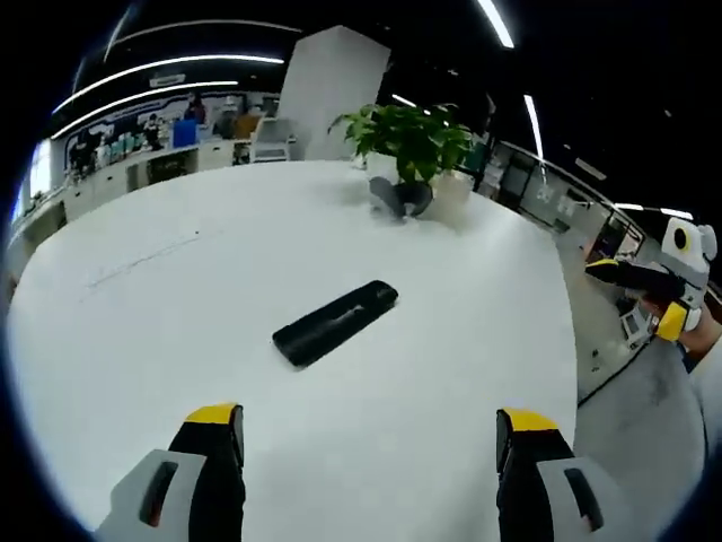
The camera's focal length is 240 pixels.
camera-to-white round table at (226, 271) distance - 267 millimetres
the black remote control at (336, 323) depth (from camera) - 232 millimetres
direct distance the white round table at (226, 271)–the black remote control at (336, 323) - 169 millimetres
the point at (178, 311) camera distance - 198 millimetres
the potted green plant at (412, 141) depth - 484 millimetres
sensor-to-point at (392, 300) distance - 283 millimetres
